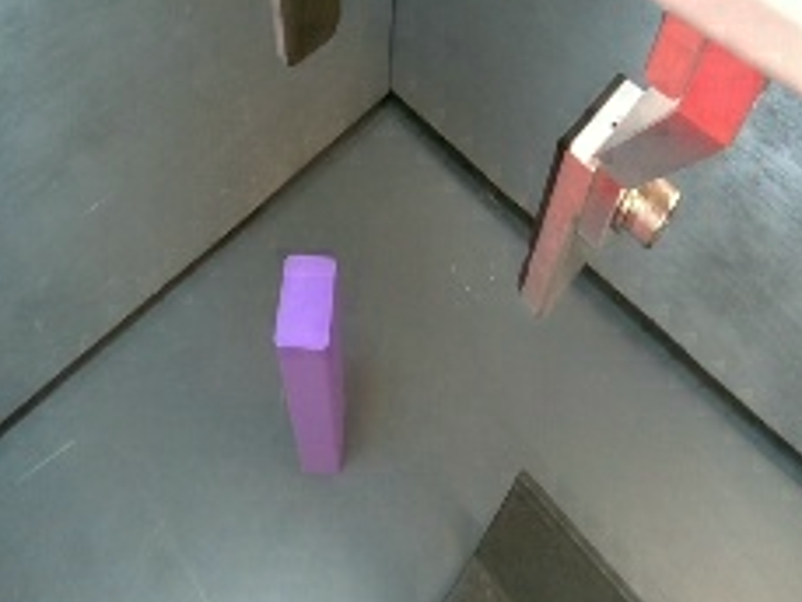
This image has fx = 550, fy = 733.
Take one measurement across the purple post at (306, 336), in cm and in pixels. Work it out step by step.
True span ≈ 10.0 cm
Edges: (301, 256), (316, 472)
Span in pixels = √((316 − 301)² + (472 − 256)²) = 217 px
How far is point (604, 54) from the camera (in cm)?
33.0
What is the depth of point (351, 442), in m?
0.294
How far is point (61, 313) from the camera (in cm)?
30.2
